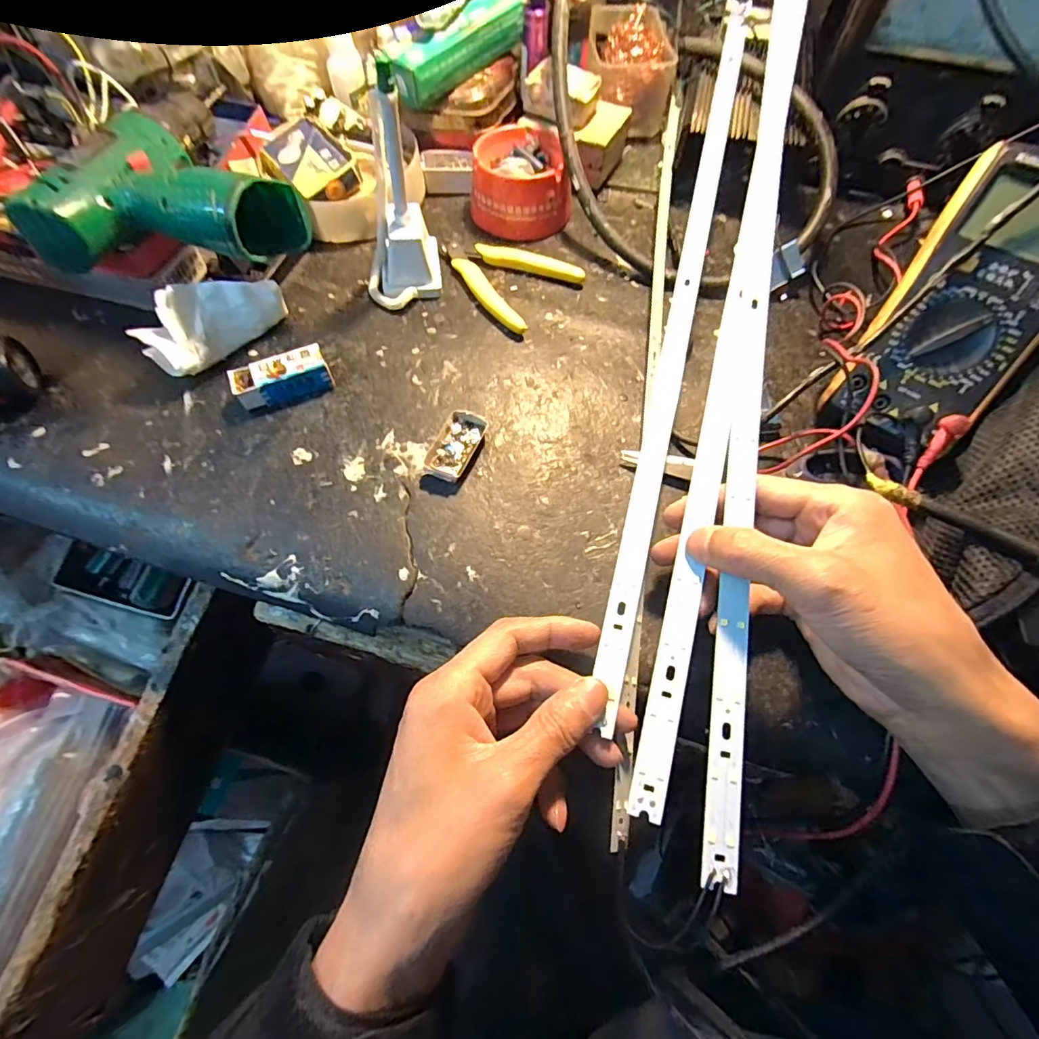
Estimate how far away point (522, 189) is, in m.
0.39
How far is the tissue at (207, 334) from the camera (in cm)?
34.0
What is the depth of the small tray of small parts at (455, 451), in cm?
32.0
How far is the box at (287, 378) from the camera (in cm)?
33.4
